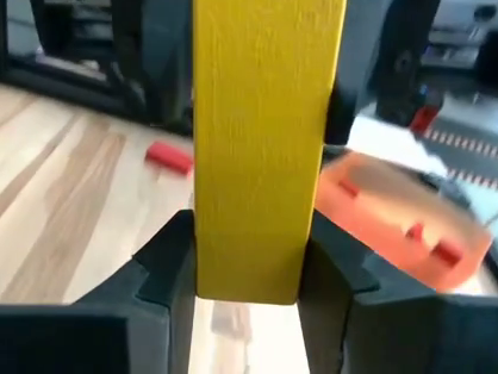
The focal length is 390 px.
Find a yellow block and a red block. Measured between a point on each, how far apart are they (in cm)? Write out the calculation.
Yellow block: at (268, 2), depth ~ 6.8 cm
Red block: at (162, 154), depth ~ 50.8 cm
Difference across the image ~ 5.7 cm
Depth difference = 50.8 - 6.8 = 44.0 cm
Straight-line distance = sqrt(difference across the image**2 + depth difference**2) = sqrt(5.7**2 + 44.0**2) = 44.4 cm
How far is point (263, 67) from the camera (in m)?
0.07
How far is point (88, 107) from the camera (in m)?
0.57
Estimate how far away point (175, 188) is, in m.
0.48
